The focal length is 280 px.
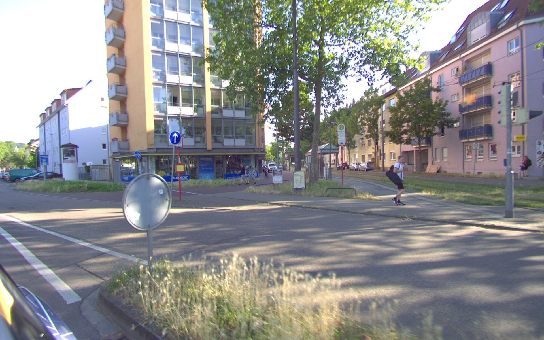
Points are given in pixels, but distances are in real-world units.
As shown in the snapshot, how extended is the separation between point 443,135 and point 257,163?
23.6m

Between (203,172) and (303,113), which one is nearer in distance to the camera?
(203,172)

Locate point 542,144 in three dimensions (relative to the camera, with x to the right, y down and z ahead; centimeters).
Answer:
(2125, -184, 2187)

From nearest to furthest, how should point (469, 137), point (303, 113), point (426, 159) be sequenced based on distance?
point (469, 137) → point (303, 113) → point (426, 159)

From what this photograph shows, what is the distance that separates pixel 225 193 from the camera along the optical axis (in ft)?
53.7

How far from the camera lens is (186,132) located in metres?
27.7

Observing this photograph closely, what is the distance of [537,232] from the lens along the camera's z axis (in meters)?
5.83

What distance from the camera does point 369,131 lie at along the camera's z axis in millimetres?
46482

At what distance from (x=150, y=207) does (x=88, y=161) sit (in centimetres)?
4572

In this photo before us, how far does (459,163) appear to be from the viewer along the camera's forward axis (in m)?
30.0

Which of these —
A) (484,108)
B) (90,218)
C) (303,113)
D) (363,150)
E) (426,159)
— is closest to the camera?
(90,218)

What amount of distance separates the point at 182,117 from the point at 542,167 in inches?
1168

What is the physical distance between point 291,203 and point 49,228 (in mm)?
7664

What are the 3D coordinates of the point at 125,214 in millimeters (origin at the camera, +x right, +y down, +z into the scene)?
(-4924, 1515, 9774)

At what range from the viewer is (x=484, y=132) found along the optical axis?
84.8ft

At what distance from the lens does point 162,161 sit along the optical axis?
32.8 m

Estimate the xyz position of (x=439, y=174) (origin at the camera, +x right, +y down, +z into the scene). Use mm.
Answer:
(17218, 507, 28360)

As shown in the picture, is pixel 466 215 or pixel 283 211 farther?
pixel 283 211

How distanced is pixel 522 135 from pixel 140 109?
32426 mm

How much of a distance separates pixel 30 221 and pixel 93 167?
41.0 metres

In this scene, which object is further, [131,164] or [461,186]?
[131,164]

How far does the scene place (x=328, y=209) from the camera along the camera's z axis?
9473 mm

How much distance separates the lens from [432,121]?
3000cm
